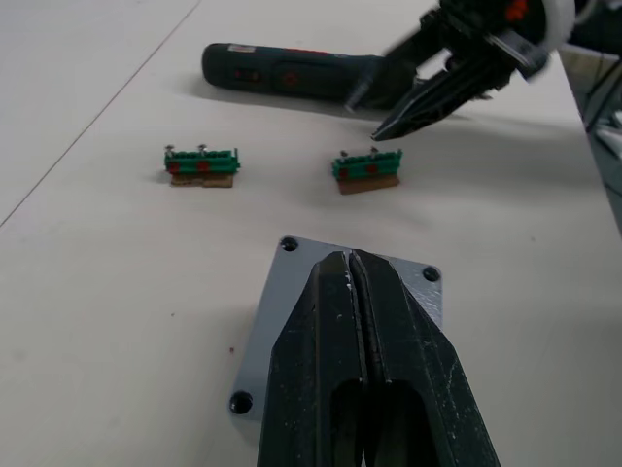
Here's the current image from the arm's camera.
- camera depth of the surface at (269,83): 31.4 cm
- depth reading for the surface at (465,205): 26.1 cm
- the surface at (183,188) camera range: 25.6 cm
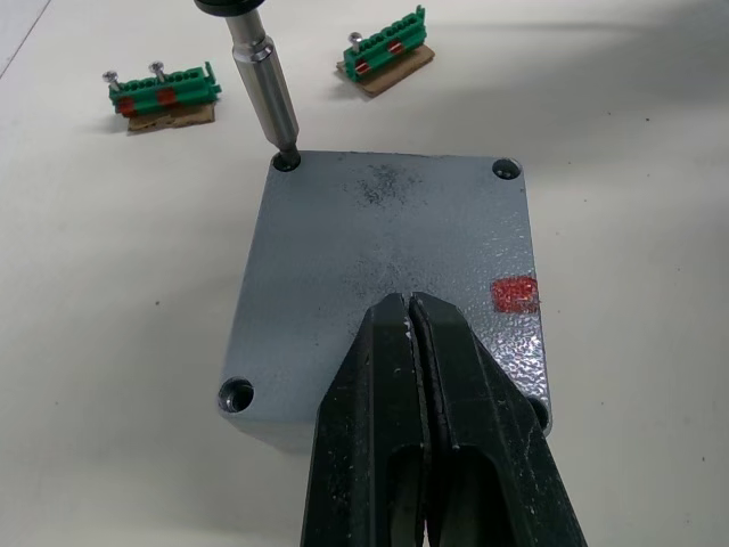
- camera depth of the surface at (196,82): 20.6 cm
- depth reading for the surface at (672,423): 14.1 cm
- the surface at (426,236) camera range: 11.5 cm
